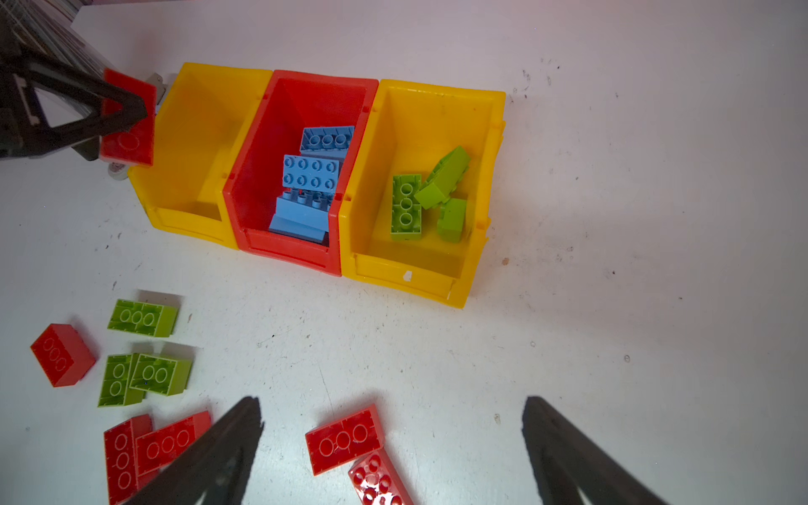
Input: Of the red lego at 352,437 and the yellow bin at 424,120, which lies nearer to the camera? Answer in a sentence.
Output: Of the red lego at 352,437 and the yellow bin at 424,120, the camera is closer to the red lego.
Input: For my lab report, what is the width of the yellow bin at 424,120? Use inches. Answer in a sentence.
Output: The width of the yellow bin at 424,120 is 4.7 inches.
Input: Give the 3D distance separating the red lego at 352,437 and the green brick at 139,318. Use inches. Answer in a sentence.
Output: The red lego at 352,437 and the green brick at 139,318 are 10.8 inches apart.
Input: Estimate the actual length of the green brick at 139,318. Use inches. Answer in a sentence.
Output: Based on the photo, the length of the green brick at 139,318 is estimated at 2.9 inches.
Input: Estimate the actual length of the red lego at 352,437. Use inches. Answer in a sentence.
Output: The length of the red lego at 352,437 is about 2.7 inches.
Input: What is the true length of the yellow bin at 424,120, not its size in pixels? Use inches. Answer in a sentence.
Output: Along its longest axis, the yellow bin at 424,120 measures 7.1 inches.
